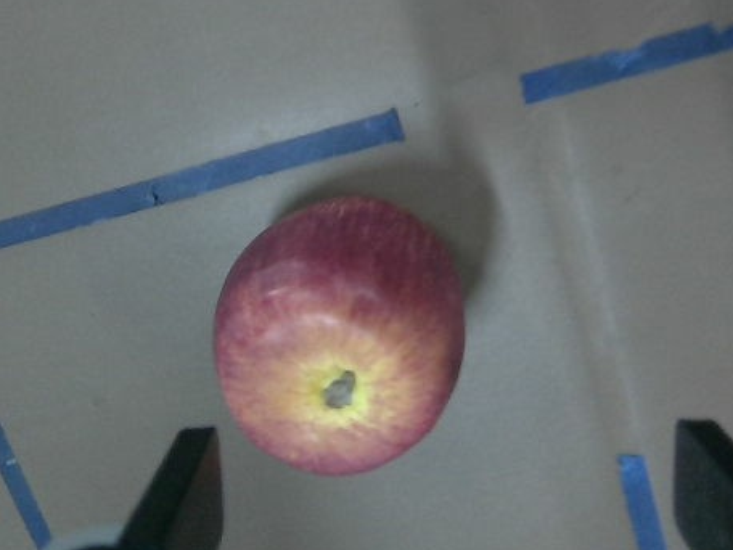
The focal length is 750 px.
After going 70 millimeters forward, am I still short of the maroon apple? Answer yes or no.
No
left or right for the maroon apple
Left
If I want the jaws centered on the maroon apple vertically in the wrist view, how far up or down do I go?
Up 17 millimeters
